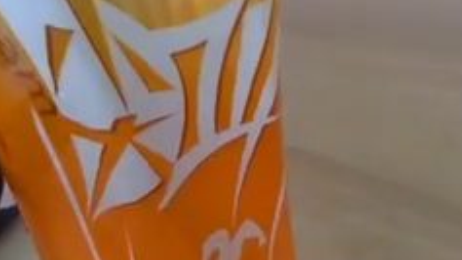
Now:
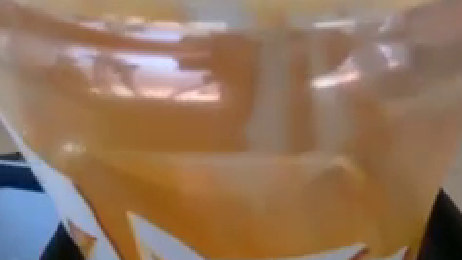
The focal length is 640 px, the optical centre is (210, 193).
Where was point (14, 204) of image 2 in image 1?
out of view
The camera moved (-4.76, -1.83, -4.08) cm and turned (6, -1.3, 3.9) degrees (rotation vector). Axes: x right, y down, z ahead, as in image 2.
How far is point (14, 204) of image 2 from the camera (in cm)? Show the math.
Same point in image 1: out of view, so can't triangulate
Depth ≈ 29.3 cm
